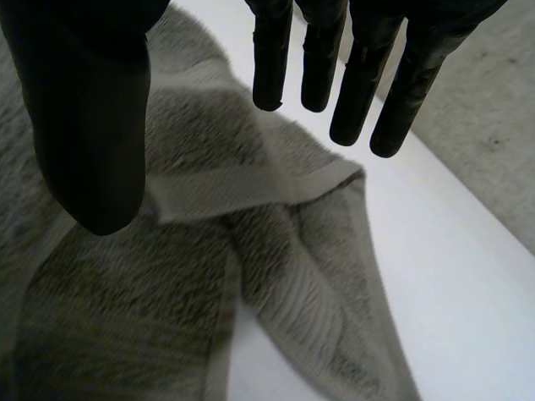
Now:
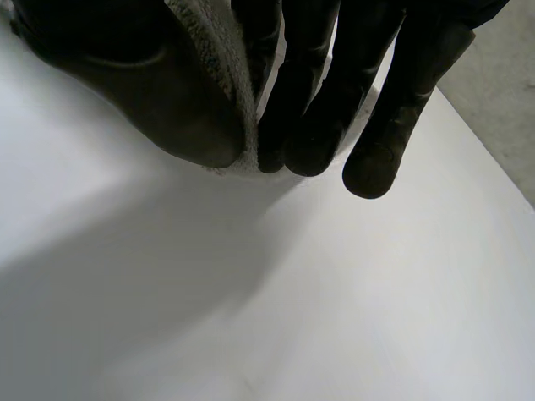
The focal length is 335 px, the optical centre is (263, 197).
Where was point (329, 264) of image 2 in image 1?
out of view
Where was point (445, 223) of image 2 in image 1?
out of view
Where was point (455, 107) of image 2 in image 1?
[529, 249]
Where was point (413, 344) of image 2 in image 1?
out of view
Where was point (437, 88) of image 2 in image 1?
[502, 226]
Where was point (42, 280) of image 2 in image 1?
out of view
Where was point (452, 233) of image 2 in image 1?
out of view
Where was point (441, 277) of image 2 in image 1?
out of view
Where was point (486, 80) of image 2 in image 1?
out of view
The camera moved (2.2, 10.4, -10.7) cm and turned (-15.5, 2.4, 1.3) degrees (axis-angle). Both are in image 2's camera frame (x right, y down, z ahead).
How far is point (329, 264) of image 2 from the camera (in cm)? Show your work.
Match in image 1: out of view, so can't triangulate
Depth ≈ 24.2 cm
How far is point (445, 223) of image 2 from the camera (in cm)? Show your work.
Match in image 1: out of view, so can't triangulate
Depth ≈ 37.5 cm
